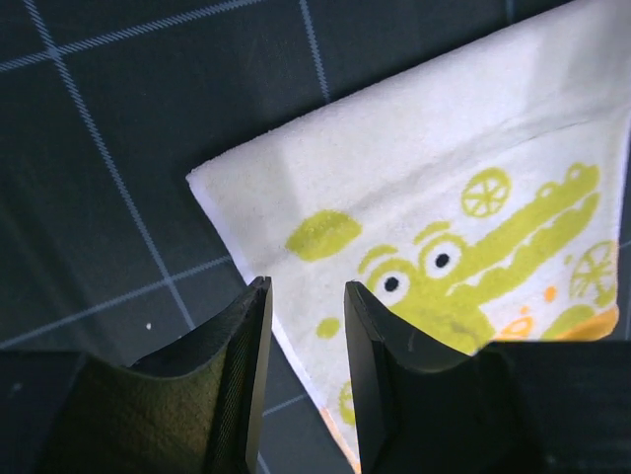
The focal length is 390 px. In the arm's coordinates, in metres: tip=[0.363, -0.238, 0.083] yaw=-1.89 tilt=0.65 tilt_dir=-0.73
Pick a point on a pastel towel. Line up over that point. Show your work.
Pastel towel: pixel (456, 187)
Spot straight below the gripper: (278, 247)
Gap right in the image ~ 0.109 m
Gap up in the image ~ 0.025 m
Image right, in the arm's axes = (cos(yaw), sin(yaw)) = (cos(-1.89), sin(-1.89)) = (-0.314, -0.949)
Image up, in the arm's axes = (-sin(yaw), cos(yaw)) = (0.949, -0.314)
Move = gap right * image right + gap up * image up = 0.109 * (-0.314, -0.949) + 0.025 * (0.949, -0.314) = (-0.011, -0.111) m
Target = tip + move = (0.363, -0.238) + (-0.011, -0.111) = (0.352, -0.349) m
Distance to move = sqrt((-0.011)**2 + (-0.111)**2) = 0.112 m
Already lined up (within 0.02 m)? 0.112 >= 0.02, so no
